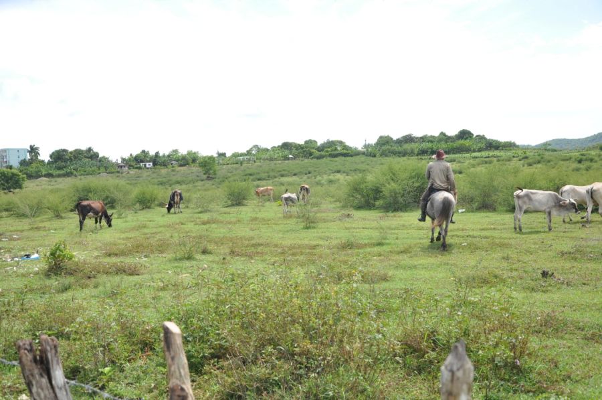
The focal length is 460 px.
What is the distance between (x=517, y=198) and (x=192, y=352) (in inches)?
477

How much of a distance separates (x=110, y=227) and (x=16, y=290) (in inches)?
439

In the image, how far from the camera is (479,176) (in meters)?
20.5

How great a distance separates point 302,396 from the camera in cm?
396

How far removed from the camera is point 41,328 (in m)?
5.92

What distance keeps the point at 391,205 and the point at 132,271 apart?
14.9 meters

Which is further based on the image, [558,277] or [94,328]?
[558,277]

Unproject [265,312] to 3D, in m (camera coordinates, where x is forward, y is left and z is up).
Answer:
(4.95, 0.38, -1.20)

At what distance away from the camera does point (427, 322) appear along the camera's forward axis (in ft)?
17.5

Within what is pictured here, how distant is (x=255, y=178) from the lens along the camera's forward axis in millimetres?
52531

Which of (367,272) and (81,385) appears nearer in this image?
(81,385)

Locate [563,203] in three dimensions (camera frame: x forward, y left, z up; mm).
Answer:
(13758, -7844, -90)

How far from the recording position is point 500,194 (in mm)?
19203

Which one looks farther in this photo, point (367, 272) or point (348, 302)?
point (367, 272)

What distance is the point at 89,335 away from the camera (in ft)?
17.1

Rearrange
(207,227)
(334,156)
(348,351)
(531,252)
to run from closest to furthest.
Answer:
(348,351), (531,252), (207,227), (334,156)

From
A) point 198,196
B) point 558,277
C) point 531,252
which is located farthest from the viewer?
point 198,196

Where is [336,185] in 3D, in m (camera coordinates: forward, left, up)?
(36.38, -2.77, 1.14)

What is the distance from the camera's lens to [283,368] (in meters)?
4.27

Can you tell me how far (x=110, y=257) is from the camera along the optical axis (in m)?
11.8

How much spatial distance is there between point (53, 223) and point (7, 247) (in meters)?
8.42

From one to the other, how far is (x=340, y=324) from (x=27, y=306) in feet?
16.7

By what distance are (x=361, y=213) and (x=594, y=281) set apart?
1456 cm
